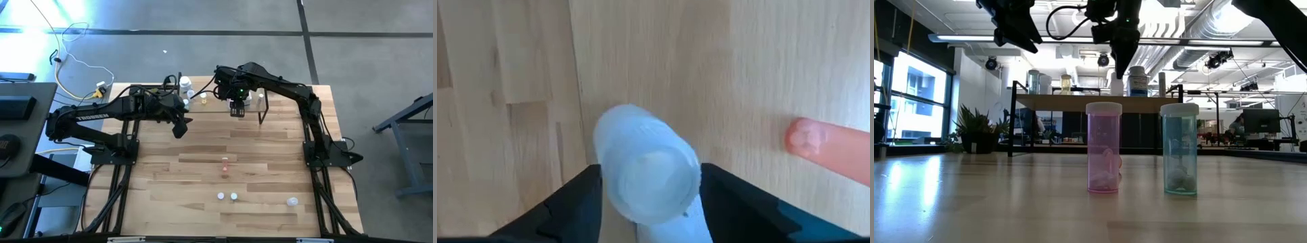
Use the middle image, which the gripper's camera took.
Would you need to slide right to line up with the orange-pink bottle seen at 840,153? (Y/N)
Y

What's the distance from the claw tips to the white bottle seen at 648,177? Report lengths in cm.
1.6

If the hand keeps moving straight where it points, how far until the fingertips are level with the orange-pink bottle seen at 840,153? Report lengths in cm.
3.0

